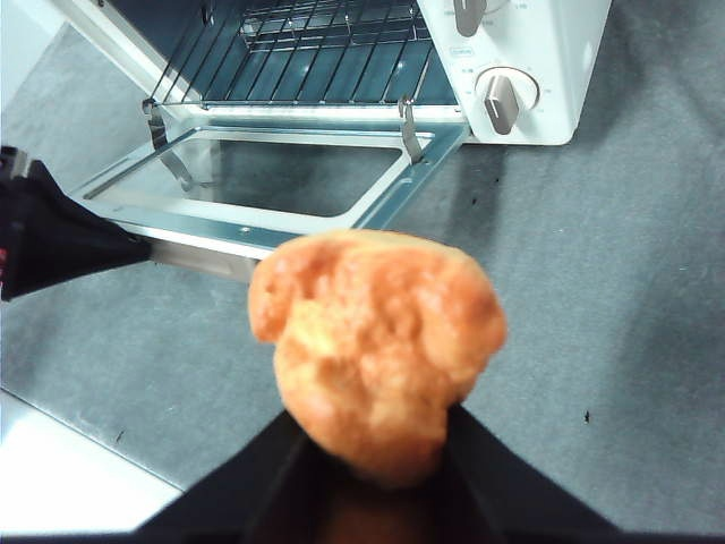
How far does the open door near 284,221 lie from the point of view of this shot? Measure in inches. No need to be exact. 12 in
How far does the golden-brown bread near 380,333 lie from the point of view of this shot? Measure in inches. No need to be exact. 3 in
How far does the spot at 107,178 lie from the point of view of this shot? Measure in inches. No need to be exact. 17 in
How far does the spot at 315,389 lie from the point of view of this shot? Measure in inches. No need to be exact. 3 in
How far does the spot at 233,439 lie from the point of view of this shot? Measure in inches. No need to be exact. 14 in
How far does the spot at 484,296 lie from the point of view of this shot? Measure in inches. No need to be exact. 3 in
